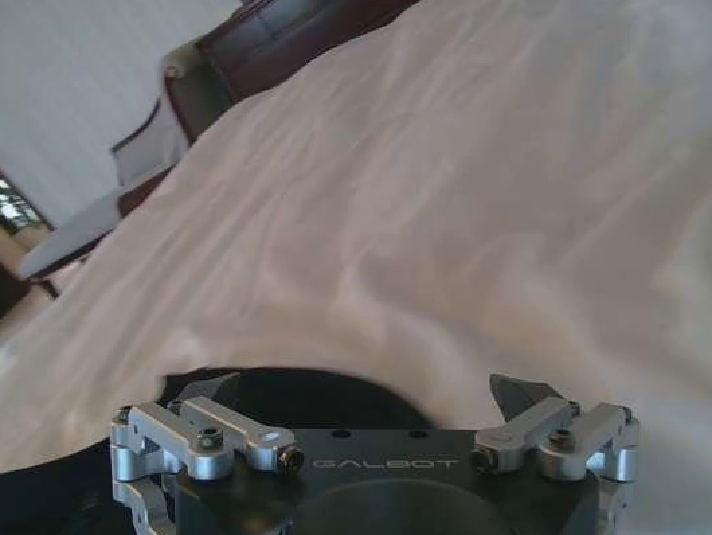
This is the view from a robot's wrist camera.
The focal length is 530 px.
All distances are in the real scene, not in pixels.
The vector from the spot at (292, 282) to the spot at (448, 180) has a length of 143 mm.
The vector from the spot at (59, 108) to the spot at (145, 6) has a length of 947 mm.
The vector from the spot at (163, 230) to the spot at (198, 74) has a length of 2283 mm.
